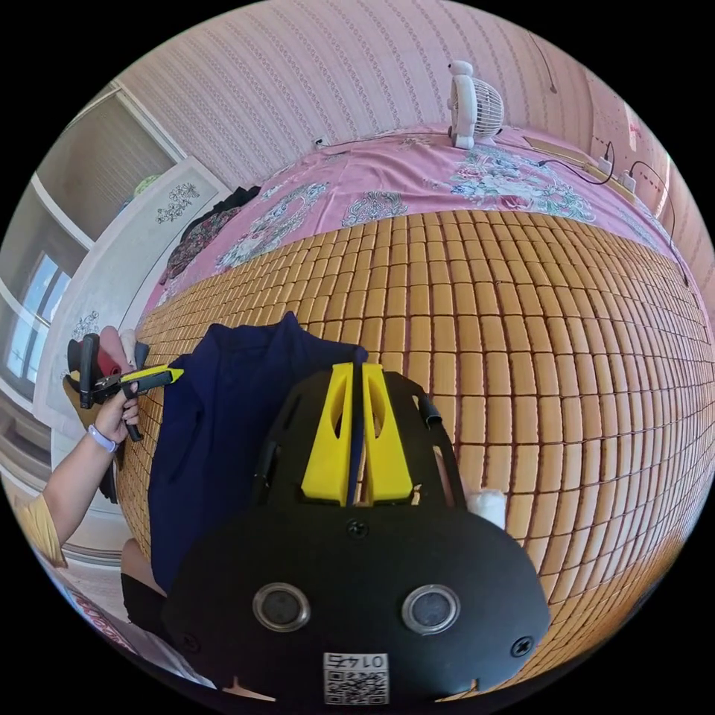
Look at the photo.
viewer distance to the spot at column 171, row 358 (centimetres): 36.9
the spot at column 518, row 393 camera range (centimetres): 14.1
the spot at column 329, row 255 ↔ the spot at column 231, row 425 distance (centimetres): 27.4
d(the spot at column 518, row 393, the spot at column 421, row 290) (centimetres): 13.9
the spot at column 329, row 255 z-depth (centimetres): 29.0
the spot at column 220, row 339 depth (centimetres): 28.1
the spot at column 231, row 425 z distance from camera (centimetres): 22.4
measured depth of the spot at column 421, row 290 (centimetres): 20.8
